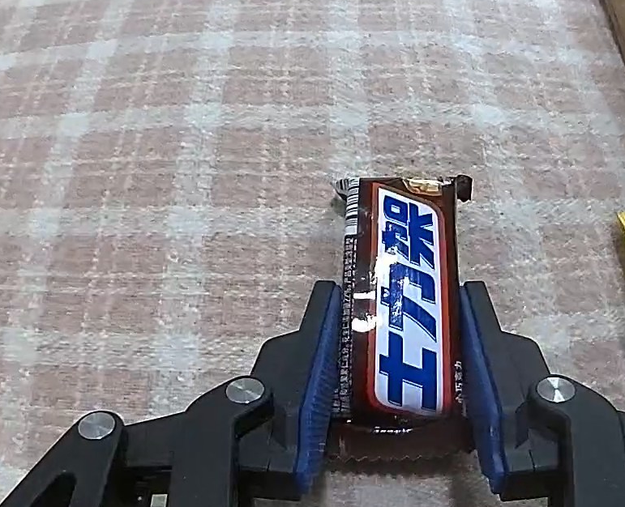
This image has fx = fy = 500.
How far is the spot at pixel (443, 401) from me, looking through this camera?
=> The spot at pixel (443, 401) has a depth from the camera of 0.101 m.
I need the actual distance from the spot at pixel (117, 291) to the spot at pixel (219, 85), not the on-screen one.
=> Going straight from the spot at pixel (117, 291) to the spot at pixel (219, 85) covers 0.078 m.
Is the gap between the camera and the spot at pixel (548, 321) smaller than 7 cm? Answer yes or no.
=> No.
